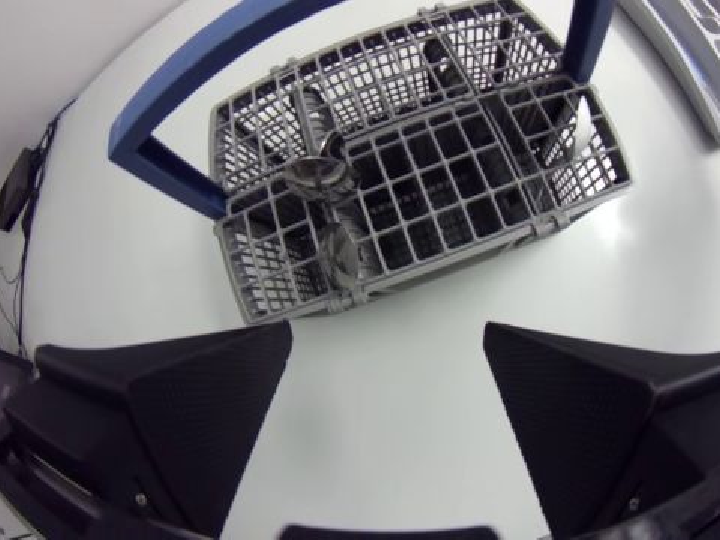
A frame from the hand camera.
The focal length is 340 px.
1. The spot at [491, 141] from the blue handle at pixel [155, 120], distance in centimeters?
About 14.6 cm apart.
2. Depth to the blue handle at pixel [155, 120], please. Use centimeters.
About 9.2 cm.
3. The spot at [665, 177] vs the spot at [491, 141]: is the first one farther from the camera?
Yes.
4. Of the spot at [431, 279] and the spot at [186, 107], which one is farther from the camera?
The spot at [186, 107] is the farther one.
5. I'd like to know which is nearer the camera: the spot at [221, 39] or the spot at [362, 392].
Closer: the spot at [221, 39]
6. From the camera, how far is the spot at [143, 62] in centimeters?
41.8 cm, roughly.
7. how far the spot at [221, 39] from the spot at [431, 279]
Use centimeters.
About 22.0 cm apart.
